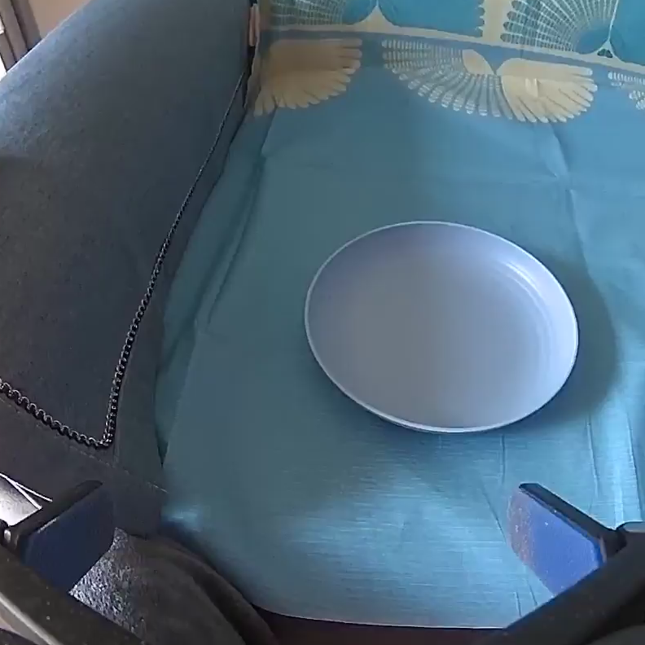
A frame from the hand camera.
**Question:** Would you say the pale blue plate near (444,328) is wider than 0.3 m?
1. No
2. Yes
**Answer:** 1. No

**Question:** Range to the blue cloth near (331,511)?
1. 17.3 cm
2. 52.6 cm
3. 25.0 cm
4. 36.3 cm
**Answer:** 4. 36.3 cm

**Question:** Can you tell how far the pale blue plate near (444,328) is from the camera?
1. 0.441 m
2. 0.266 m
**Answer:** 1. 0.441 m

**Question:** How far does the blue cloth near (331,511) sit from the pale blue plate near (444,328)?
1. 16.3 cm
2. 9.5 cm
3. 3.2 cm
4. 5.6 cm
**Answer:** 1. 16.3 cm

